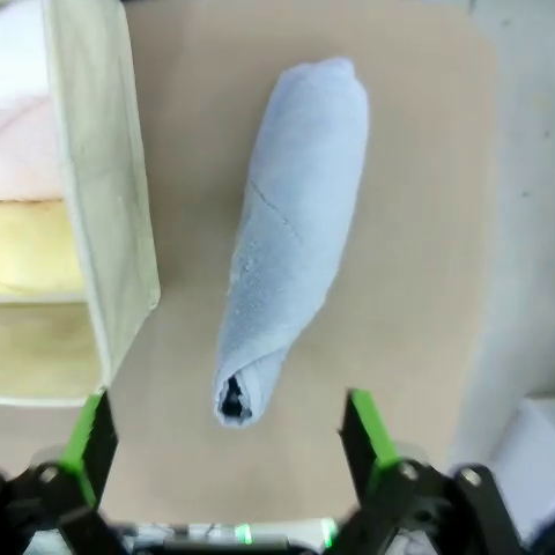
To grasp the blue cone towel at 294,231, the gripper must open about 6 centimetres.
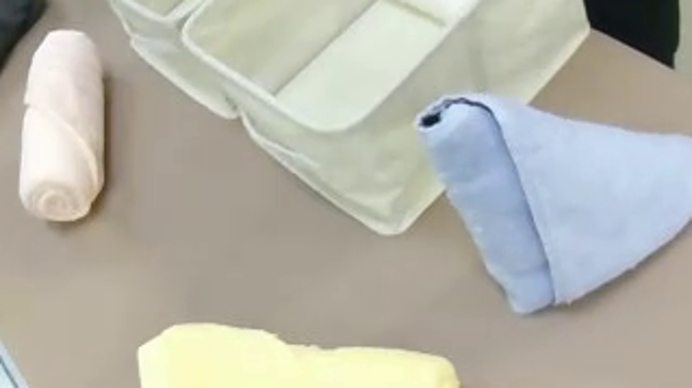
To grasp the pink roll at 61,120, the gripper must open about 9 centimetres.
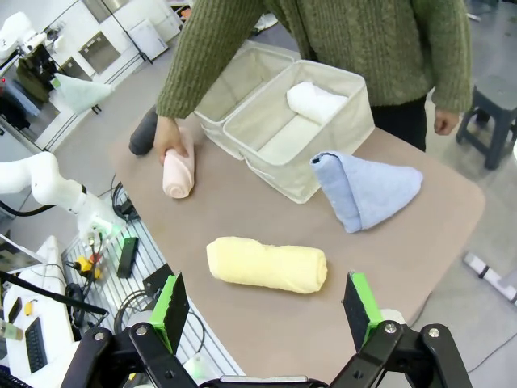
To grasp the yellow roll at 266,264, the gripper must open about 8 centimetres.
